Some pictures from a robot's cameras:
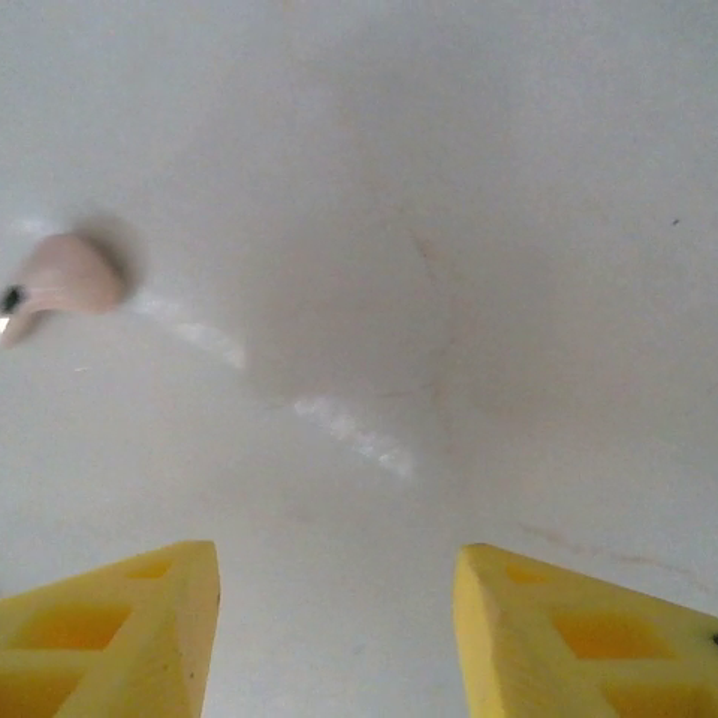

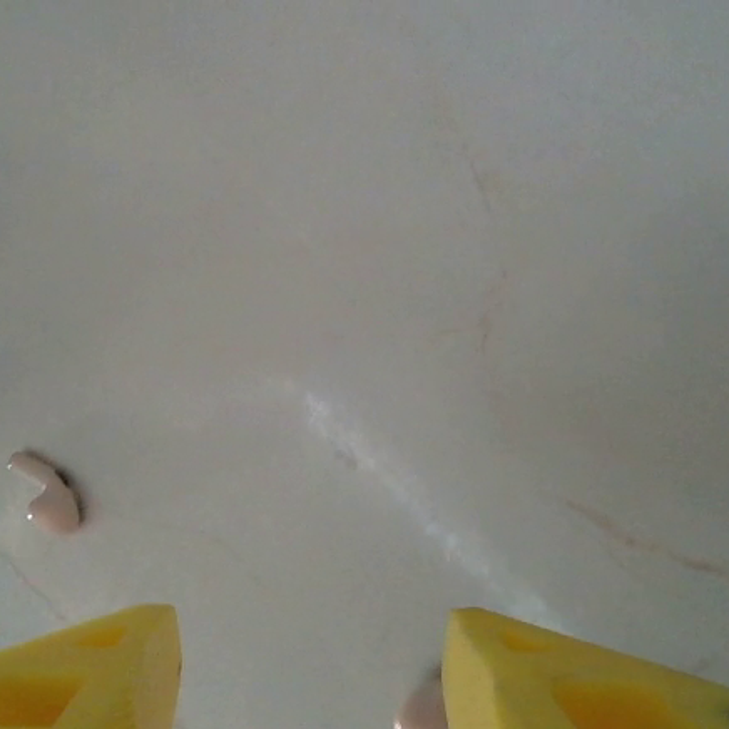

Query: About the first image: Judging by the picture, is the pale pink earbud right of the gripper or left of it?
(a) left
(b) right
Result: a
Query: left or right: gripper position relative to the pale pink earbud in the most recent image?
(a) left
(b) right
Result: b
